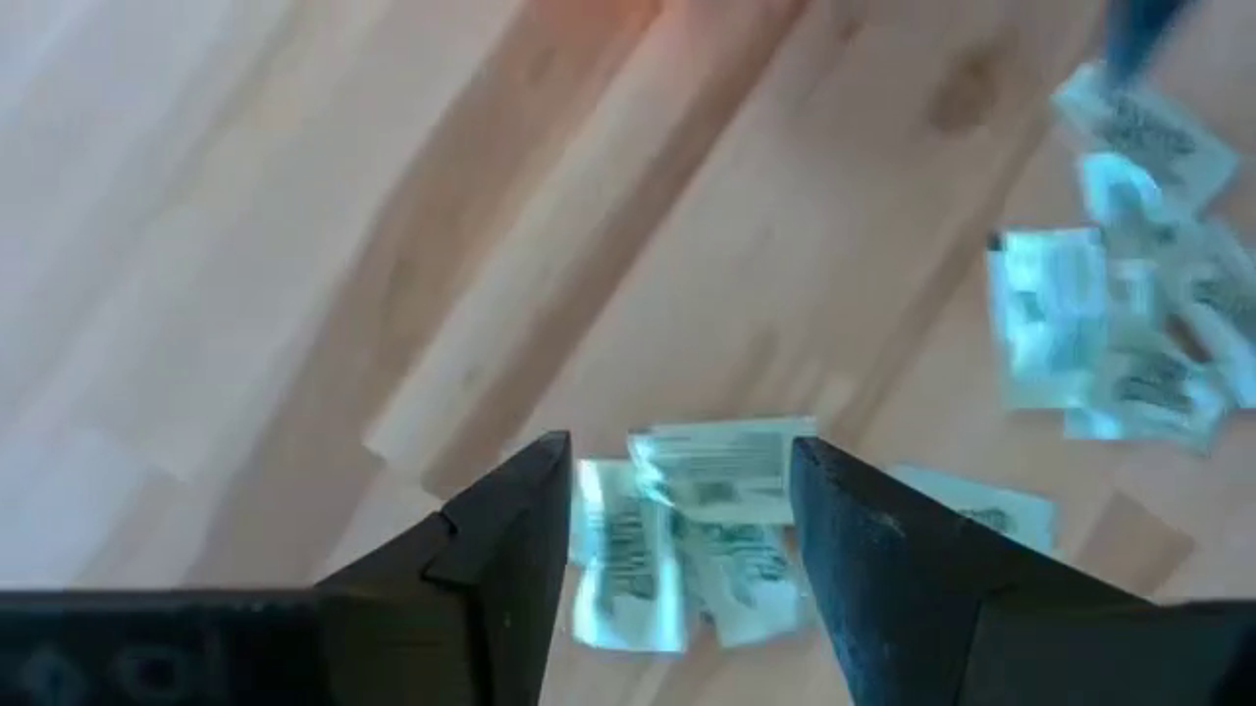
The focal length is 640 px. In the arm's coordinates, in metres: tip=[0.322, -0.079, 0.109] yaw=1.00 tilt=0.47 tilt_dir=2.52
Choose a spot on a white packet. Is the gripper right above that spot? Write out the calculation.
White packet: at (713, 463)
Going straight down, the gripper lands at: (656, 456)
Error right in the picture: about 0.018 m
Error up in the picture: about -0.003 m
Picture right, in the arm's axes = (cos(yaw), sin(yaw)) = (cos(1.00), sin(1.00)) = (0.540, 0.841)
Picture up, in the arm's axes = (-sin(yaw), cos(yaw)) = (-0.841, 0.540)
Move = error right * picture right + error up * picture up = 0.018 * (0.540, 0.841) + (-0.003) * (-0.841, 0.540) = (0.012, 0.014) m
New position = tip + move = (0.322, -0.079) + (0.012, 0.014) = (0.334, -0.065) m
Distance to move = sqrt(0.012^2 + 0.014^2) = 0.018 m
Lined up (within 0.02 m)? 0.018 < 0.02, so yes
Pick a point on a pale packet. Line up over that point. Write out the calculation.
Pale packet: at (1045, 263)
Going straight down, the gripper lands at: (656, 456)
Error right in the picture: about 0.137 m
Error up in the picture: about 0.066 m
Picture right, in the arm's axes = (cos(yaw), sin(yaw)) = (cos(1.00), sin(1.00)) = (0.540, 0.841)
Picture up, in the arm's axes = (-sin(yaw), cos(yaw)) = (-0.841, 0.540)
Move = error right * picture right + error up * picture up = 0.137 * (0.540, 0.841) + 0.066 * (-0.841, 0.540) = (0.018, 0.151) m
New position = tip + move = (0.322, -0.079) + (0.018, 0.151) = (0.340, 0.072) m
Distance to move = sqrt(0.018^2 + 0.151^2) = 0.152 m
Lined up before moving (within 0.02 m)? 0.152 >= 0.02, so no
